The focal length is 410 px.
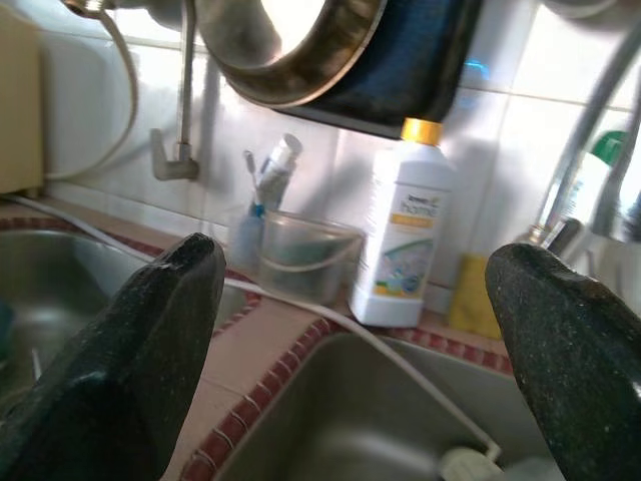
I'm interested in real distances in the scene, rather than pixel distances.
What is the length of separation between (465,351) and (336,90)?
317mm

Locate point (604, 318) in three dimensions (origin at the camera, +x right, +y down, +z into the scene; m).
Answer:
(0.046, 0.014, 0.065)

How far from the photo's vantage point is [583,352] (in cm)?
6.6

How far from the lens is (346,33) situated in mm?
410

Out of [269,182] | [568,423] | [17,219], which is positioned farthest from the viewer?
[17,219]

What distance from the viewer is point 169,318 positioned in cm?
6.8

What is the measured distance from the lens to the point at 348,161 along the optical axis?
0.511m

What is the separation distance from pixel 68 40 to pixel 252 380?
61.4 cm

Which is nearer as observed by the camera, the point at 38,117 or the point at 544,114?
the point at 544,114

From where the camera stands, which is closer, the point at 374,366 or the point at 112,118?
the point at 374,366

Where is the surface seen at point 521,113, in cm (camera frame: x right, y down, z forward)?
(21.8, -13.0, 43.8)

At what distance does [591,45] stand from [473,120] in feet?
0.421

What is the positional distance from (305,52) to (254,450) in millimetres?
369

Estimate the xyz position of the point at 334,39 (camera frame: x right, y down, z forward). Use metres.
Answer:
(0.013, -0.198, 0.413)

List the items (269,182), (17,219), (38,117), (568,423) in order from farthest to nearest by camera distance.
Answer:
1. (38,117)
2. (17,219)
3. (269,182)
4. (568,423)

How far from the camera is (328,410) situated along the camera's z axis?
44.3 cm

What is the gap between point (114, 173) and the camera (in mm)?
637

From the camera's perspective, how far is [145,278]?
73 mm

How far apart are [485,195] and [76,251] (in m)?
0.555

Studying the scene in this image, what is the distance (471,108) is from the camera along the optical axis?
45.4cm

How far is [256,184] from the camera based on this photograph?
0.470 m

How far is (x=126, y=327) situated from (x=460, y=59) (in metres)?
0.452

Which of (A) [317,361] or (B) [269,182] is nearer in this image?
(A) [317,361]
